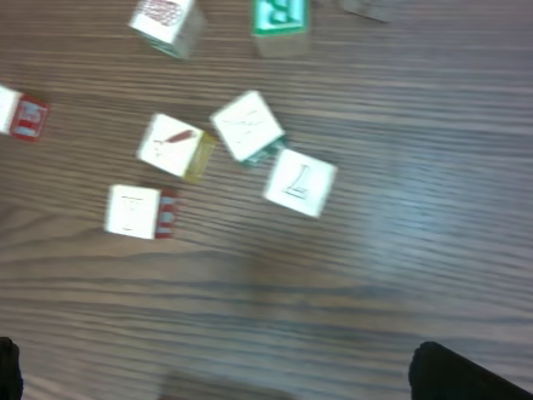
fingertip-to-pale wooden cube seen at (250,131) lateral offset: right 0.013 metres
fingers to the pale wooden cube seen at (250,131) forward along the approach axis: 0.146 metres
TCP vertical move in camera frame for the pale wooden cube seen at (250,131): up
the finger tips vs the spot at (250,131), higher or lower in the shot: lower
